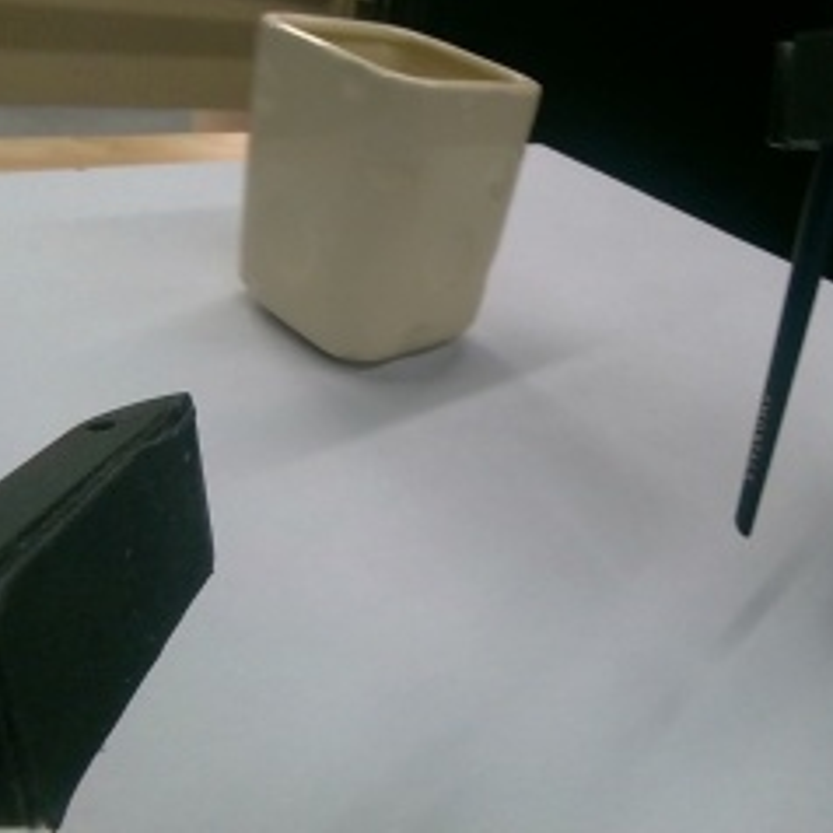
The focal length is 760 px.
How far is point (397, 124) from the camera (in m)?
0.239
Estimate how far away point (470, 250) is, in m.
0.293
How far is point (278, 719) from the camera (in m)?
0.170
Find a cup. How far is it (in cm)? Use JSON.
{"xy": [393, 120], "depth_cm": 23.8}
